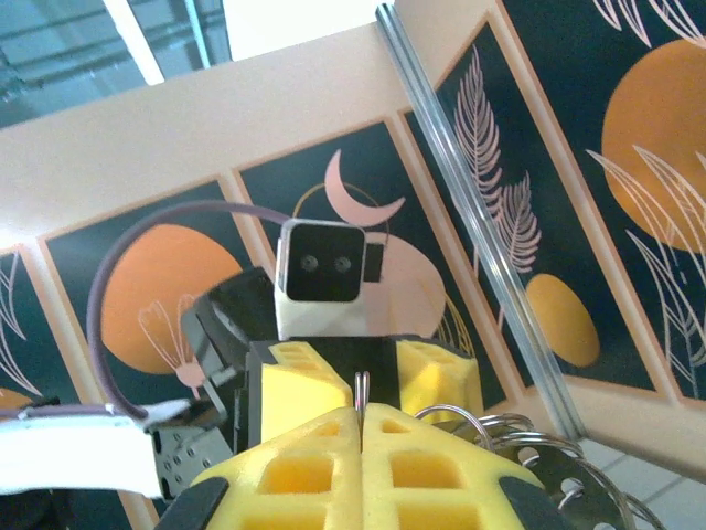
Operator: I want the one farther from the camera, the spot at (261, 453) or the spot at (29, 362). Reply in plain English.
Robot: The spot at (29, 362) is the more distant one.
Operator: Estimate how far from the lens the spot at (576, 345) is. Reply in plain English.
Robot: It's 0.768 m away.
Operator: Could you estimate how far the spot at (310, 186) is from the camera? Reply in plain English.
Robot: Depth: 0.833 m.
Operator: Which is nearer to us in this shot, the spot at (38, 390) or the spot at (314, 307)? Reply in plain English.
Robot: I'd say the spot at (314, 307).
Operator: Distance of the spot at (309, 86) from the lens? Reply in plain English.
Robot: Depth: 0.850 m.
